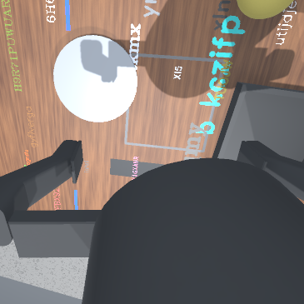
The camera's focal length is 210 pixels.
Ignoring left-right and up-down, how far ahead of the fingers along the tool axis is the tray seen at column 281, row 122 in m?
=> around 0.080 meters
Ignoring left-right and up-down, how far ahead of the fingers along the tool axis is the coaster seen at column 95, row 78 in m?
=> around 0.104 meters
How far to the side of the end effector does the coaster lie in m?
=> left by 0.050 meters
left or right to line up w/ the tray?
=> right
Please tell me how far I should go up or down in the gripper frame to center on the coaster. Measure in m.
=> up by 0.023 meters
